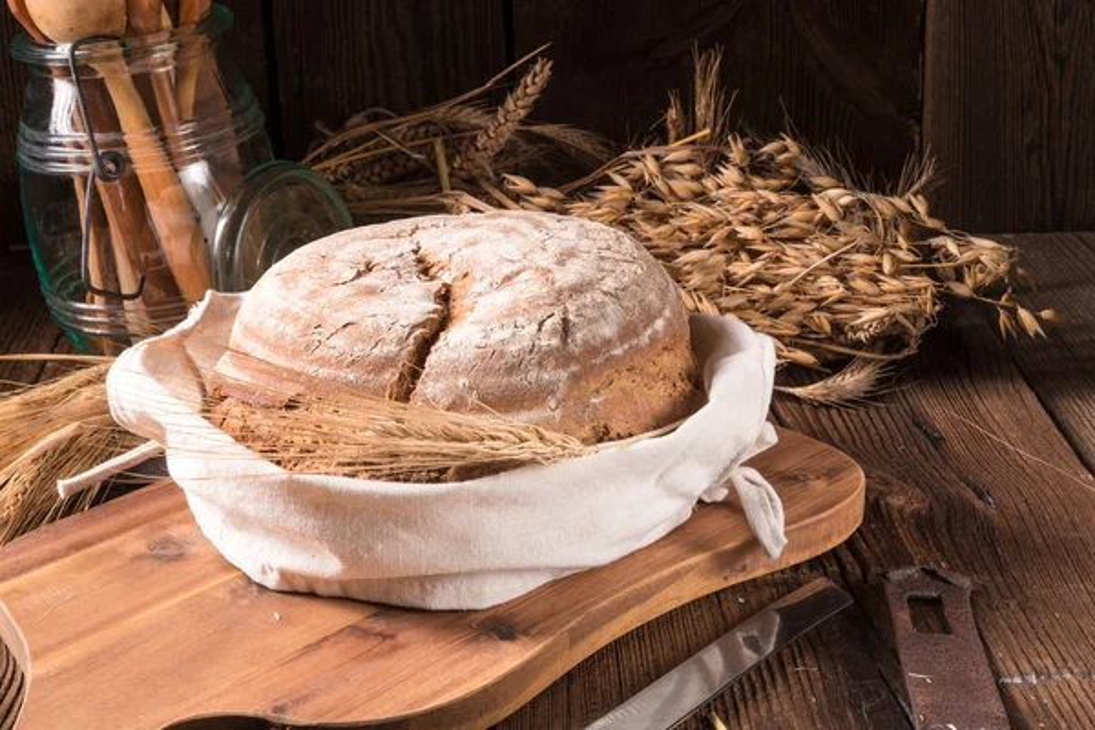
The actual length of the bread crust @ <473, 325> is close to 22.2 cm.
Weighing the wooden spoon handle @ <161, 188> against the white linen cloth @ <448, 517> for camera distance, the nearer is the white linen cloth.
